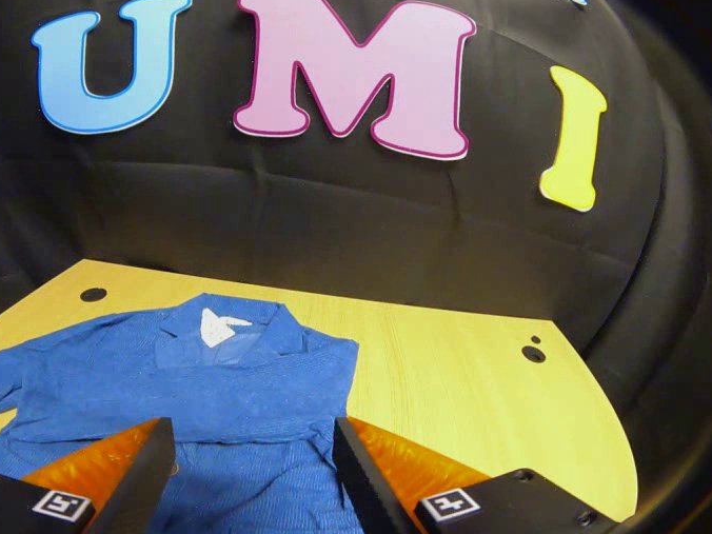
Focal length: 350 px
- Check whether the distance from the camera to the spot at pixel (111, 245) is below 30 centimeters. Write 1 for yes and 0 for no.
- 0
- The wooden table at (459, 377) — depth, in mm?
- Depth: 497 millimeters.
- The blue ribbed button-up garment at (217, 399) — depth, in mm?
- Looks like 351 millimeters.
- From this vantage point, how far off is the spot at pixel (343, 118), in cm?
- 46.9 centimeters or so.
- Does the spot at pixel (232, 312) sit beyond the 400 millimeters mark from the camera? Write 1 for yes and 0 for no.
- 1
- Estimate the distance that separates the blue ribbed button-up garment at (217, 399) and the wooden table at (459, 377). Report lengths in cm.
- About 36.5 centimeters apart.
